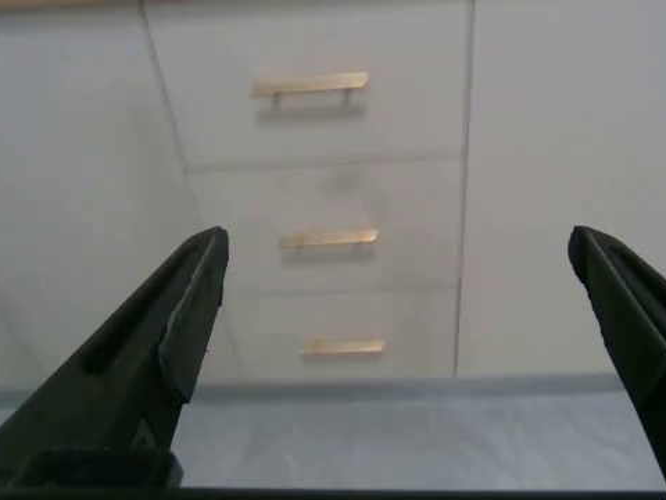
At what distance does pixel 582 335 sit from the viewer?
875mm

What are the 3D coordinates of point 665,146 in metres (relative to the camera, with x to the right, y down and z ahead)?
(0.514, -0.160, 0.660)

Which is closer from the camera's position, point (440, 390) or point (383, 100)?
point (383, 100)

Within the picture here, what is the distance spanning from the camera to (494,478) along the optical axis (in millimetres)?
863

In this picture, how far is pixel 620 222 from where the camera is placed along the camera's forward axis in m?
0.733

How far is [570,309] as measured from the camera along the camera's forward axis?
2.750 ft

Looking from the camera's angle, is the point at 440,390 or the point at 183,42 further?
the point at 440,390

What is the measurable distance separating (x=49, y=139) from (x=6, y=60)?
113mm

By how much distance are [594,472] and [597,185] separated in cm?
56.7

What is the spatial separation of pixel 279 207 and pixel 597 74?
513 mm

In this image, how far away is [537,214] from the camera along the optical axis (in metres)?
0.733

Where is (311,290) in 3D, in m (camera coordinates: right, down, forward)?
(-0.038, 0.076, 0.845)

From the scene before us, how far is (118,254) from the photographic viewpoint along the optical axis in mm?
827

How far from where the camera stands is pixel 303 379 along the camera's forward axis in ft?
3.225

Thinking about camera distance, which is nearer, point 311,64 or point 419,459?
point 311,64

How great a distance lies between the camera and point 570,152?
0.674 metres

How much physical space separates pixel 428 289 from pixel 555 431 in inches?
16.71

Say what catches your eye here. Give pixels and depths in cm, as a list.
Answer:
- drawers (385, 209): 74.2 cm
